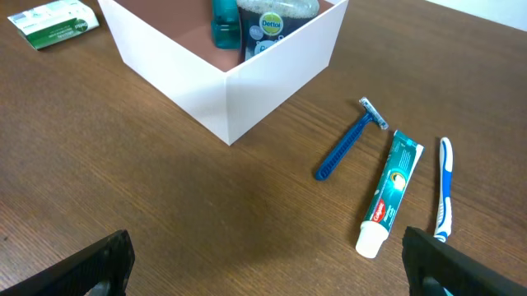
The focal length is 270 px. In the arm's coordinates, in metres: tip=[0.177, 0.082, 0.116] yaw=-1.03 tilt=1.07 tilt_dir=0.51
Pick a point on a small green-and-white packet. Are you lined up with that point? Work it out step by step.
Small green-and-white packet: pixel (53, 20)
Going straight down, the gripper lands: below the image
Error right in the image ~ -0.267 m
Error up in the image ~ 0.305 m
Image right, in the arm's axes = (cos(yaw), sin(yaw)) = (cos(-1.03), sin(-1.03)) = (0.515, -0.857)
Image up, in the arm's axes = (-sin(yaw), cos(yaw)) = (0.857, 0.515)
Move = error right * image right + error up * image up = -0.267 * (0.515, -0.857) + 0.305 * (0.857, 0.515) = (0.124, 0.386) m
Goal = tip + move = (0.177, 0.082) + (0.124, 0.386) = (0.301, 0.468) m
Distance to move = sqrt(0.124**2 + 0.386**2) = 0.405 m
Lined up (within 0.02 m)? 0.405 >= 0.02, so no
